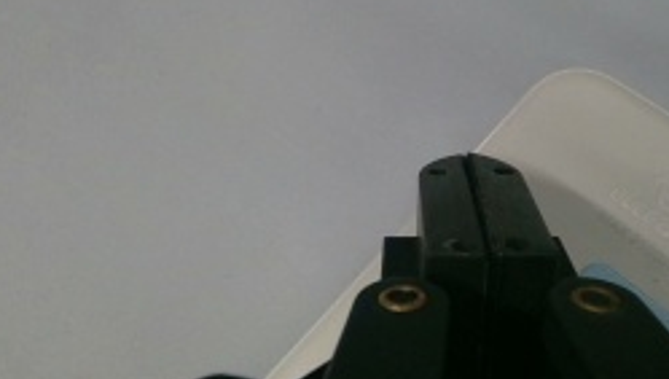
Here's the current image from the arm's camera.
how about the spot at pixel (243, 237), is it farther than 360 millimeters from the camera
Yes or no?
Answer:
no
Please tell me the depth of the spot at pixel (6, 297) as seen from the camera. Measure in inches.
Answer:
Estimated at 6.8 inches.
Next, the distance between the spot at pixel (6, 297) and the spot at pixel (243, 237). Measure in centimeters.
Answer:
My estimate is 7.0 centimeters.
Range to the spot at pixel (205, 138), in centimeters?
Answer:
Estimated at 17.0 centimeters.
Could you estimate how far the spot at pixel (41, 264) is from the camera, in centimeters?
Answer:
Its depth is about 17.3 centimeters.
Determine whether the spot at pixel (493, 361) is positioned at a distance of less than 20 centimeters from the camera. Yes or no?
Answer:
yes
